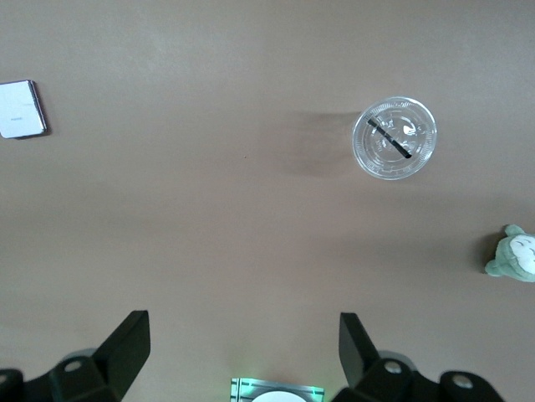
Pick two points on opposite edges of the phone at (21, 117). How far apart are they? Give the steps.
Actual size ≈ 8.9 cm
Edge pixels: (18, 81), (24, 137)
Apparent size = √((24 − 18)² + (137 − 81)²) = 56 px
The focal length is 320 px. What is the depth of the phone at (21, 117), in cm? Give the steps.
Distance from the camera = focal length × actual size / apparent size = 320 × 8.9 / 56 = 50.9 cm
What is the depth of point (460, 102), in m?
0.498
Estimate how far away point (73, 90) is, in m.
0.532
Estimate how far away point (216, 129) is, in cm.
53.5
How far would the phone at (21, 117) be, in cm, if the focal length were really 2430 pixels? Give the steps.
Distance from the camera = focal length × actual size / apparent size = 2430 × 8.9 / 56 = 386.2 cm
